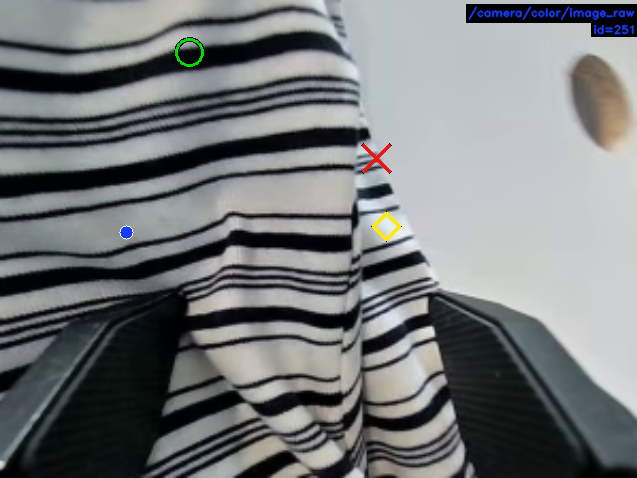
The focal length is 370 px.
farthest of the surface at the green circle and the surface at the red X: surface at the red X
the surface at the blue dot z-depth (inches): 3.4
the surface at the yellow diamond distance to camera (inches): 4.5
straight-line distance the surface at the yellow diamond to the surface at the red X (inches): 0.9
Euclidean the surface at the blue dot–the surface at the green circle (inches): 1.7
